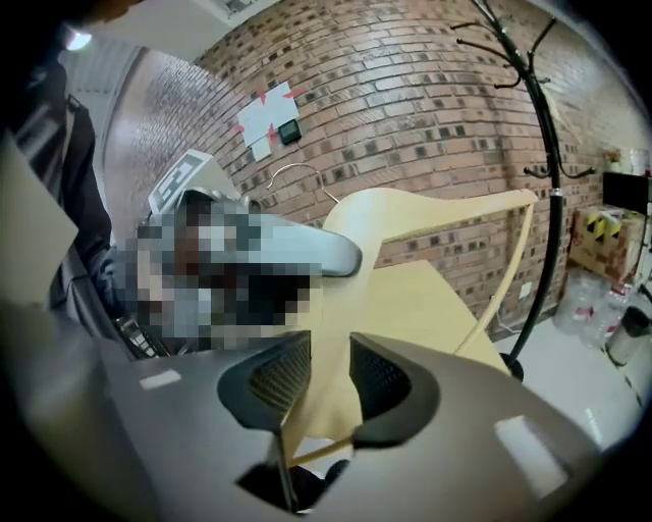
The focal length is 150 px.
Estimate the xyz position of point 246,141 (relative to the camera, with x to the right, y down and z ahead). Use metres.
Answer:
(-0.386, -0.541, 0.568)

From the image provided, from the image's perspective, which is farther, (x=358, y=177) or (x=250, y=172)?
(x=250, y=172)

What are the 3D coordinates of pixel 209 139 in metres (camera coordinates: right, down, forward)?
(-0.655, -0.647, 0.593)

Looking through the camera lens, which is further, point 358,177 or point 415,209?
point 358,177

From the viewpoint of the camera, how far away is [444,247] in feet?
1.83

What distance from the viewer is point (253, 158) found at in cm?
59.6

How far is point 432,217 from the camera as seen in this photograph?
109 millimetres

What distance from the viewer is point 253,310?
4.89 inches

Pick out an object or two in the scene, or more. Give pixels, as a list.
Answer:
- hanger (406, 219)

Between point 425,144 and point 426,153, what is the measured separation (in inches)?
1.37

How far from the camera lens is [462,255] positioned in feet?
1.80

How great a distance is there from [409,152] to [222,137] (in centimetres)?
87.5

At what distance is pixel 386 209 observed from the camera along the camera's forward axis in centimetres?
11.2

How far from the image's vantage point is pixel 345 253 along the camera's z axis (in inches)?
4.10

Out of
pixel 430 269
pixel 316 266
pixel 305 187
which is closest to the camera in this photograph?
pixel 316 266

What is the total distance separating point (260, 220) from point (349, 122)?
61.8 cm

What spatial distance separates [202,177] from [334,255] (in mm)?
128

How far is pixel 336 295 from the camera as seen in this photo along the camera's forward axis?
4.46 inches
